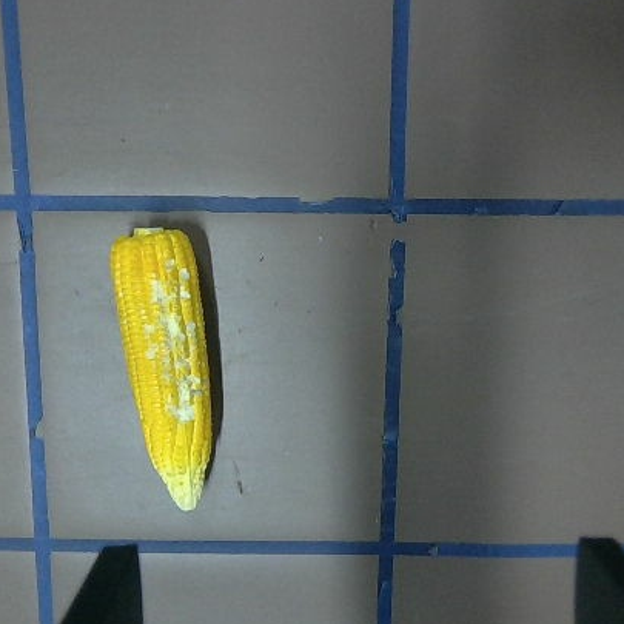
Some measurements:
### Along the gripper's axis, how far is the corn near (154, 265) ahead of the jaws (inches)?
8.7 inches

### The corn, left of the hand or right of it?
left

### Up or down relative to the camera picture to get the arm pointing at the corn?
up

